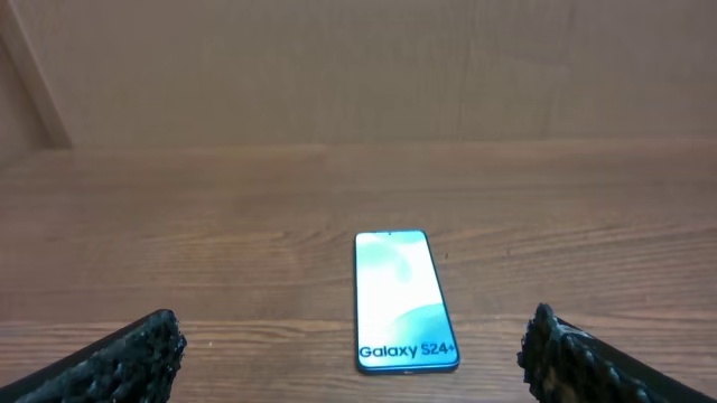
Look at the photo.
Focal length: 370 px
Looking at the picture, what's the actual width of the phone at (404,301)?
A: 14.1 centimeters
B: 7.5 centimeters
B
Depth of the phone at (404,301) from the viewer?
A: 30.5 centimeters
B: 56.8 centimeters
A
